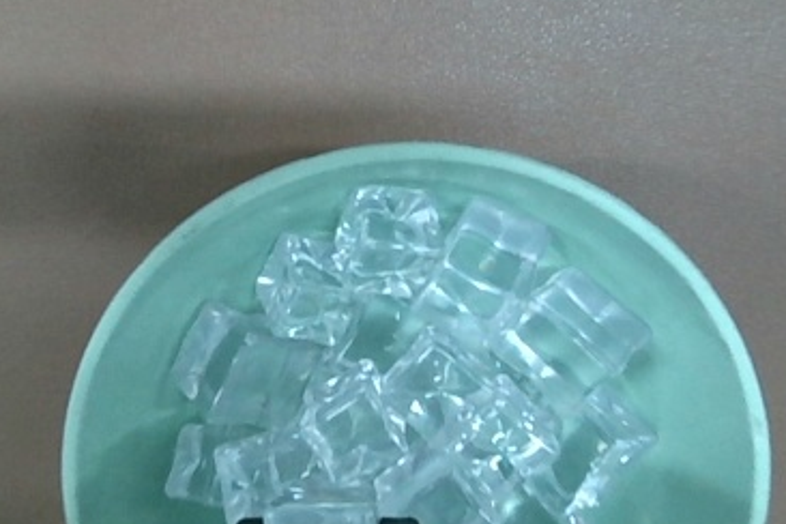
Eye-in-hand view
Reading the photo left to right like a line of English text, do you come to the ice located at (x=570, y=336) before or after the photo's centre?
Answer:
After.
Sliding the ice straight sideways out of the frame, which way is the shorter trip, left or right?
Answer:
Right.
